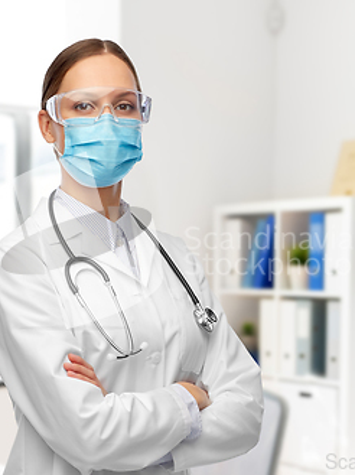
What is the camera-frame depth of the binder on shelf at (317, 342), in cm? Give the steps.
Edge pixels: (319, 299), (318, 375)
Actual size parallel to the image plane ≈ 31.6 cm
Size in pixels = √((319 - 318)² + (375 - 299)²) = 76 px
Focal length ≈ 720 px
Depth = focal length × actual size / size in pixels = 720 × 31.6 / 76 = 299.4 cm
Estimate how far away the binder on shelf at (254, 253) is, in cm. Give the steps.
Edge pixels: (263, 218), (251, 287)
Actual size parallel to the image plane ≈ 31.6 cm
Size in pixels = √((263 - 251)² + (287 - 218)²) = 70 px
Depth = focal length × actual size / size in pixels = 720 × 31.6 / 70 = 325.0 cm
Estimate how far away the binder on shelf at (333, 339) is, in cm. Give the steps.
Edge pixels: (334, 300), (332, 379)
Actual size parallel to the image plane ≈ 31.9 cm
Size in pixels = √((334 - 332)² + (379 - 300)²) = 79 px
Depth = focal length × actual size / size in pixels = 720 × 31.9 / 79 = 290.7 cm
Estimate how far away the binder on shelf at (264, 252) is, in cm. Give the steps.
Edge pixels: (267, 215), (266, 288)
Actual size parallel to the image plane ≈ 31.9 cm
Size in pixels = √((267 - 266)² + (288 - 215)²) = 73 px
Depth = focal length × actual size / size in pixels = 720 × 31.9 / 73 = 314.6 cm
